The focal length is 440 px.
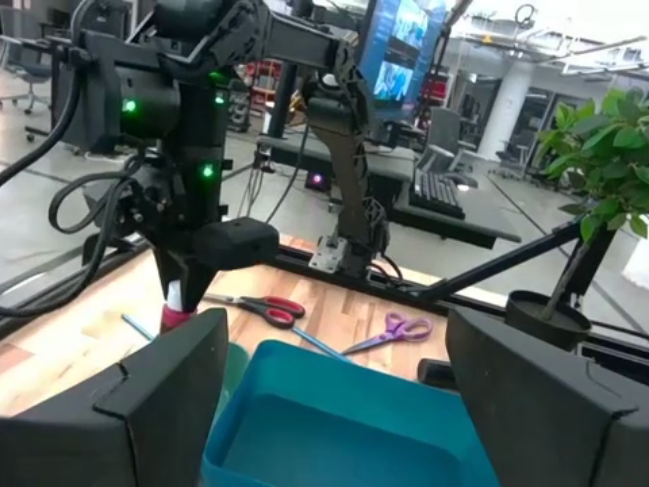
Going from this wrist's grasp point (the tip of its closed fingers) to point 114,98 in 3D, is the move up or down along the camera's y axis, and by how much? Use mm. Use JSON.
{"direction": "up", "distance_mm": 114}

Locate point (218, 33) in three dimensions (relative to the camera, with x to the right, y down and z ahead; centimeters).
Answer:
(-7.8, -15.3, 31.6)

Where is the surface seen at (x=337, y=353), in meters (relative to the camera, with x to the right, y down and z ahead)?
(0.017, 0.153, 0.609)

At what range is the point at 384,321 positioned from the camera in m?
0.73

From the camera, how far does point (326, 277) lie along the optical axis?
0.82m

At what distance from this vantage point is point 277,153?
4.186 feet

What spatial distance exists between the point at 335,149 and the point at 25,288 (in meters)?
2.01

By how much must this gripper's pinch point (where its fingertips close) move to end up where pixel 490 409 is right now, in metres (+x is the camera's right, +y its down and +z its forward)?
(0.029, 0.013, -0.021)

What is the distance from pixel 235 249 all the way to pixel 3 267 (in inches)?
92.85

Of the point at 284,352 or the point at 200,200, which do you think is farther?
the point at 284,352

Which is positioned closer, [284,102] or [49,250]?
[284,102]

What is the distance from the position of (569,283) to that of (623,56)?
227.89 inches

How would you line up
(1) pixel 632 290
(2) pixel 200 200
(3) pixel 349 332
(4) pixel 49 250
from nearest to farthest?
(2) pixel 200 200 → (3) pixel 349 332 → (4) pixel 49 250 → (1) pixel 632 290

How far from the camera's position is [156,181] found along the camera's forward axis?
0.34 m

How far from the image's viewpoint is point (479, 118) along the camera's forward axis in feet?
17.86

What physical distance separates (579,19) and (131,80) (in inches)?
245.44

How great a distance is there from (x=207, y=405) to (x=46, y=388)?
0.44 meters

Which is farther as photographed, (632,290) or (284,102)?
(632,290)

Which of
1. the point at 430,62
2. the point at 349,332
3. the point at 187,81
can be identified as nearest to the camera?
the point at 187,81

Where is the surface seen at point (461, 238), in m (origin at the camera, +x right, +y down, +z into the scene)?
(0.378, -0.013, 1.234)

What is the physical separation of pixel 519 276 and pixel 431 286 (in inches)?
113.98

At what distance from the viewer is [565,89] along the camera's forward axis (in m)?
5.30

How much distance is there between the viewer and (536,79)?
530.2cm

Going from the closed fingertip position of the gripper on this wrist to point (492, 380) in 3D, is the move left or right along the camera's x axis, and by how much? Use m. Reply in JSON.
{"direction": "right", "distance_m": 0.029}

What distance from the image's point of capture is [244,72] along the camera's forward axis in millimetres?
371

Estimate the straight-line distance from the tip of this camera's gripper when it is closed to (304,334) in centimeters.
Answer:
53.6

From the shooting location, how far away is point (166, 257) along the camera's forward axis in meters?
0.40
